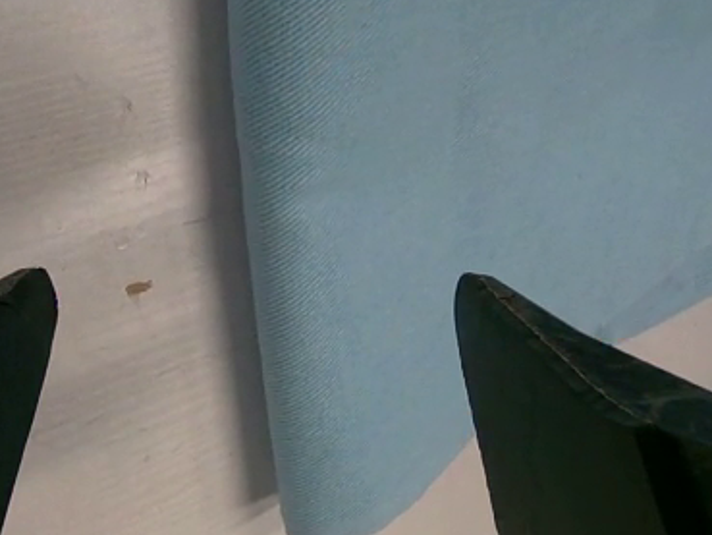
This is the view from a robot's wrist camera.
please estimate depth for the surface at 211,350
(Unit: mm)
217 millimetres.
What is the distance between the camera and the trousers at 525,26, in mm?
234 millimetres.
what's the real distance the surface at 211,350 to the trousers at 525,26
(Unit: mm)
137 millimetres.
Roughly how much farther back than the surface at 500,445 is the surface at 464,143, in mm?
111 millimetres.
